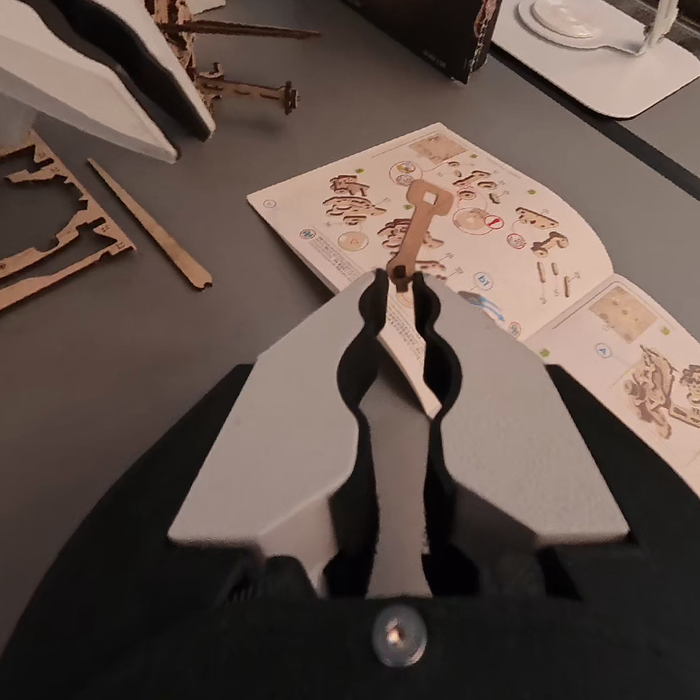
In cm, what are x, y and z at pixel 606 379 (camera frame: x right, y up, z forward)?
(12.2, -1.3, 20.6)

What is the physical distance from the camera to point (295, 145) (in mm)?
273

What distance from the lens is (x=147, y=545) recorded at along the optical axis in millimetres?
70

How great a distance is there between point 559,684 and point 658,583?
0.068ft

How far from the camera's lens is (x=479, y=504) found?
0.068 metres

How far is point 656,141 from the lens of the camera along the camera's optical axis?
0.989ft

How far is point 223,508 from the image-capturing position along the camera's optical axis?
73 millimetres

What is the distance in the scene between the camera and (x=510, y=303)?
213 millimetres

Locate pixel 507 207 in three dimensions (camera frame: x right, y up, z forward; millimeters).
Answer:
(88, 80, 239)

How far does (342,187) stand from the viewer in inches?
10.03

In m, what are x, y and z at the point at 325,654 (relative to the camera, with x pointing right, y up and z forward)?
(-0.002, -0.031, 0.052)

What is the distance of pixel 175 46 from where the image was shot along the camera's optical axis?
0.796ft

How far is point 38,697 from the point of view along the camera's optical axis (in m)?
0.057

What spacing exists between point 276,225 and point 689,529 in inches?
8.45

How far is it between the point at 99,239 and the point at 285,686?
229mm

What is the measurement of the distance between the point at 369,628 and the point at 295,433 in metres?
0.035
